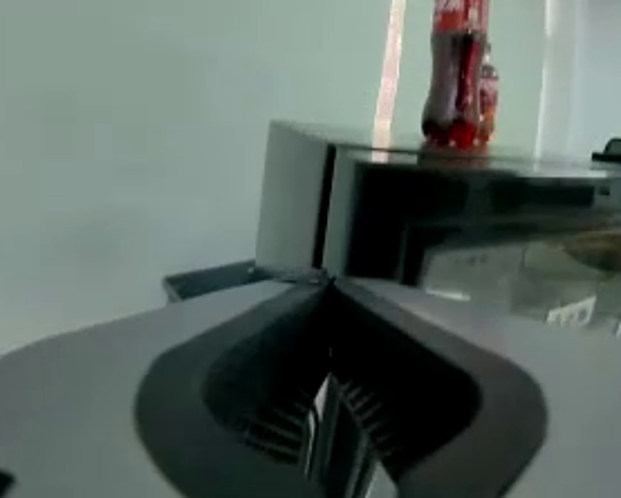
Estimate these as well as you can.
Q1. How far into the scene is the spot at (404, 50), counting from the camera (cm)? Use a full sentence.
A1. In camera coordinates, the spot at (404, 50) has a depth of 86.6cm.

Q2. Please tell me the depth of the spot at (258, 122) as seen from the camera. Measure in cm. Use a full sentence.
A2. From where the picture was taken, the spot at (258, 122) is about 69.9cm away.

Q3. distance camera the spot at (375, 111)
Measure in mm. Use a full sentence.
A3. The z-distance from the camera to the spot at (375, 111) is 900mm.

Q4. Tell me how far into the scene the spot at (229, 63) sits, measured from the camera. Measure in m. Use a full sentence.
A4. From the lens, the spot at (229, 63) is about 0.595m away.

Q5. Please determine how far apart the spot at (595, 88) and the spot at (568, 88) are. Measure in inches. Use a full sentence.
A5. Going straight from the spot at (595, 88) to the spot at (568, 88) covers 39.6in.

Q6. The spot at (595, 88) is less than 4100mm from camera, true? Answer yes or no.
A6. Yes

